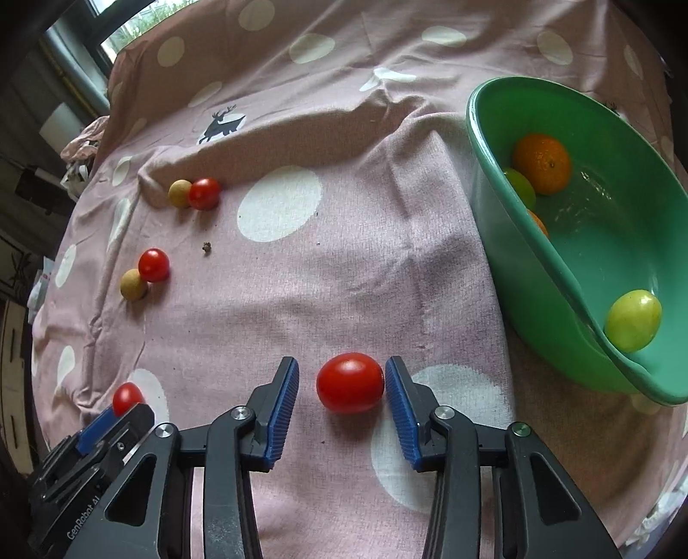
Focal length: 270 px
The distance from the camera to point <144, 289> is 17 centimeters.
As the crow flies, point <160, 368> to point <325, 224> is 15 centimeters.
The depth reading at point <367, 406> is 11 centimeters.
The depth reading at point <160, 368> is 15 centimeters.
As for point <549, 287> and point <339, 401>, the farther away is point <339, 401>.
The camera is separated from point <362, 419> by 12 centimeters.
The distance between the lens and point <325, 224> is 17 centimeters.
